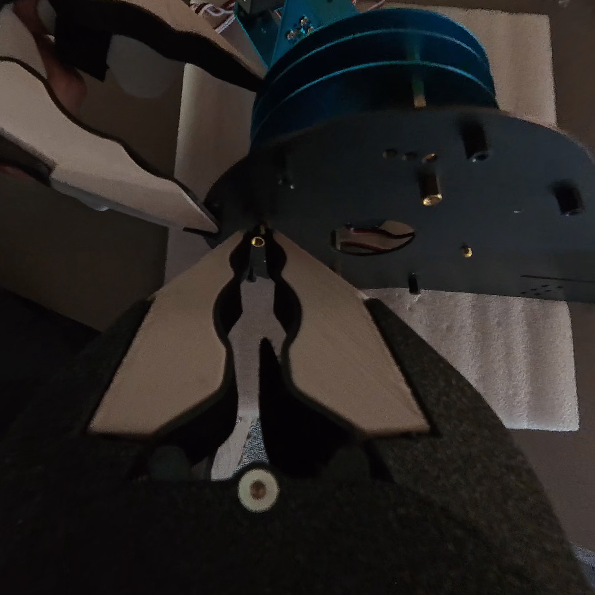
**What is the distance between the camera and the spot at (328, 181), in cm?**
12.2 centimeters

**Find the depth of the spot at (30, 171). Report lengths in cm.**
10.6 centimeters

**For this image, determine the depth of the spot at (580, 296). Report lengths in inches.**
10.1 inches

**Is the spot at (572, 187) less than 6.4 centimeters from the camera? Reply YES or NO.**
NO

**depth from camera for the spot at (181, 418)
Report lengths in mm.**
66 millimeters

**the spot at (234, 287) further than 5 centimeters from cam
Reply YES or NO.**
YES

